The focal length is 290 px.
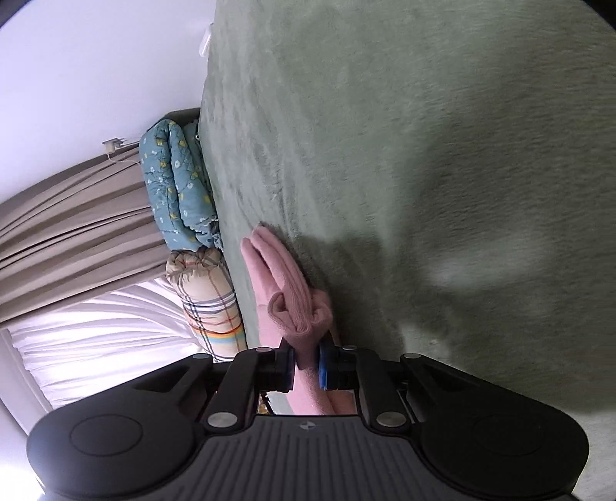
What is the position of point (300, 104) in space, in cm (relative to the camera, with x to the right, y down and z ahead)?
(-0.7, -11.8, 18.4)

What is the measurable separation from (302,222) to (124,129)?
1.342 meters

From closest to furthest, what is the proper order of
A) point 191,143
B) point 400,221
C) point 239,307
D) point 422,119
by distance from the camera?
point 422,119
point 400,221
point 191,143
point 239,307

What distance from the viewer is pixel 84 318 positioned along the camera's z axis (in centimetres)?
156.4

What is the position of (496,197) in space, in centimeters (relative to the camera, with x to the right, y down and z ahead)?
(5.9, -2.2, 7.5)

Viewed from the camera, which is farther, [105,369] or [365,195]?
[105,369]

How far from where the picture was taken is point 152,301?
172.4cm

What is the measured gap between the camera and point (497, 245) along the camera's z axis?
0.261 feet

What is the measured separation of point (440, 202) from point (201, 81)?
3.336ft

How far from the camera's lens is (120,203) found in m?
1.459

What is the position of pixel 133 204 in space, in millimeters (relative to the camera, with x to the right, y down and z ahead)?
(-1095, -392, 1502)

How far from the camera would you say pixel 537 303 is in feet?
0.224

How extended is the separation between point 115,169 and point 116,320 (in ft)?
3.389

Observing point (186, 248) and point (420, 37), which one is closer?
point (420, 37)

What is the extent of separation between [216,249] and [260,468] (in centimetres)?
145.9

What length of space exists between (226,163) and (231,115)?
155 mm

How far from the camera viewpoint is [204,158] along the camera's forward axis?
3.790 feet

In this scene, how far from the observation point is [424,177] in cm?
10.2

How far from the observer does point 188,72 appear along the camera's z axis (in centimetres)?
67.8

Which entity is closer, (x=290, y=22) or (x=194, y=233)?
(x=290, y=22)

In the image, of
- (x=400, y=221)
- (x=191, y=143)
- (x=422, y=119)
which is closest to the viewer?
(x=422, y=119)

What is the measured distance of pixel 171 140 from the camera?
109.6cm

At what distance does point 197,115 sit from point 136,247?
931mm
